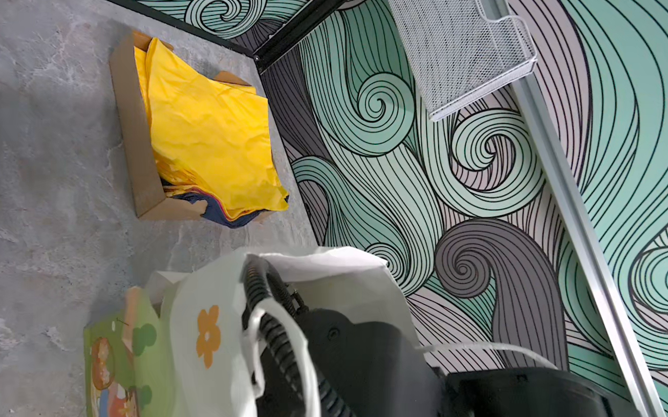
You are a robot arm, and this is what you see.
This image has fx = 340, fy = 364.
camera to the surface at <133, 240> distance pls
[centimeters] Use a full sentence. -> The distance between the lens and the surface at <133, 240> is 36.8 cm.
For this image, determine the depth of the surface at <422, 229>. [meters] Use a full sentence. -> The estimated depth of the surface at <422, 229> from the camera is 0.675 m.
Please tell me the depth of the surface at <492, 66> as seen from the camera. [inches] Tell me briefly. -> The surface at <492, 66> is at a depth of 20.5 in.
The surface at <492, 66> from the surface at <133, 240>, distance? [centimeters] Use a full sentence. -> From the surface at <492, 66> to the surface at <133, 240> it is 52.3 cm.
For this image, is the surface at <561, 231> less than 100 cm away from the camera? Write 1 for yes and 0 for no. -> 1
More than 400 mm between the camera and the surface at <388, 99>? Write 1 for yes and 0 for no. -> 1
